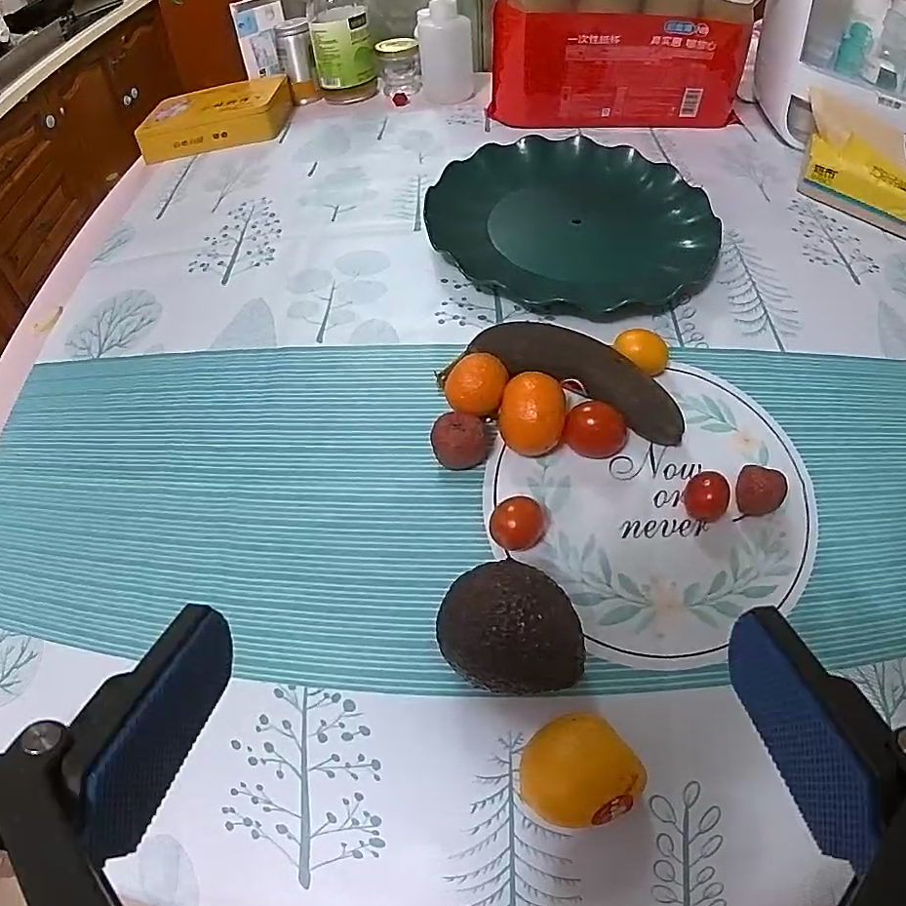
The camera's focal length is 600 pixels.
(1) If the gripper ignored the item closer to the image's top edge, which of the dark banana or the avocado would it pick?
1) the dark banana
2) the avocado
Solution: 2) the avocado
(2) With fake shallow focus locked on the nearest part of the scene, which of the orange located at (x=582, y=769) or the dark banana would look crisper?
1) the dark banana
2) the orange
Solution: 2) the orange
